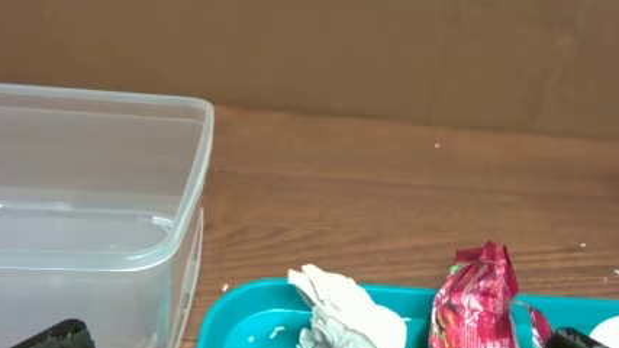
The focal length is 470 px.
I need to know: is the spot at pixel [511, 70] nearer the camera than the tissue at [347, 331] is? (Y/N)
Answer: N.
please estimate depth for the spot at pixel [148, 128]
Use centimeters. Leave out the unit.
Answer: 35.0
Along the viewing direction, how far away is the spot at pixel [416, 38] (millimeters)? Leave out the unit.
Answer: 575
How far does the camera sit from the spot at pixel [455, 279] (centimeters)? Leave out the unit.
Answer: 31.1
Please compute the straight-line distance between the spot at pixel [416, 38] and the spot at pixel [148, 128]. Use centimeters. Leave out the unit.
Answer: 36.1
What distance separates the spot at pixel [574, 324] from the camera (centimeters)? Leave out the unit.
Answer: 32.8
